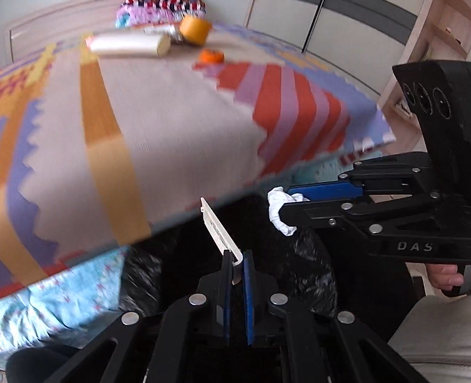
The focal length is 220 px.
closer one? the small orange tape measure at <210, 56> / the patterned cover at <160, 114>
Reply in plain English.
The patterned cover sits closer.

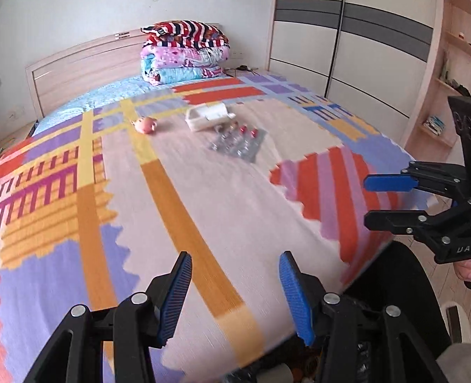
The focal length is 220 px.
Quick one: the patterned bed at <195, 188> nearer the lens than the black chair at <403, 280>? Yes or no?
Yes.

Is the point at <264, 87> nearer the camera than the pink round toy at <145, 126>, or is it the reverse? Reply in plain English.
The nearer one is the pink round toy at <145, 126>.

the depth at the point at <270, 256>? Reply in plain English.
The point at <270, 256> sits about 169 mm away.

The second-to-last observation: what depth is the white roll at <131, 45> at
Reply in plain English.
Roughly 184 mm.

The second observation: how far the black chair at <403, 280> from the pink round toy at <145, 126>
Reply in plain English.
About 528 mm.

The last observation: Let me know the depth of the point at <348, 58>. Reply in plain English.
Roughly 1348 mm.

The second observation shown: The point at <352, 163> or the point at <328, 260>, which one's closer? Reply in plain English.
The point at <328, 260>, it seems.

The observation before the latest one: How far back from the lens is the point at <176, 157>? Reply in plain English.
It's 128 mm away.

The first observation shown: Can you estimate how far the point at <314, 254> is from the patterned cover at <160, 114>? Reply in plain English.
Somewhere around 225 mm.

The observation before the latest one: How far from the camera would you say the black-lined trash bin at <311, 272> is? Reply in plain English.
247 mm or so.

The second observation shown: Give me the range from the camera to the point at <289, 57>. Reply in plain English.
About 1829 mm from the camera.

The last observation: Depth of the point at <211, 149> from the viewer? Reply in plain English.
It's roughly 267 mm from the lens.

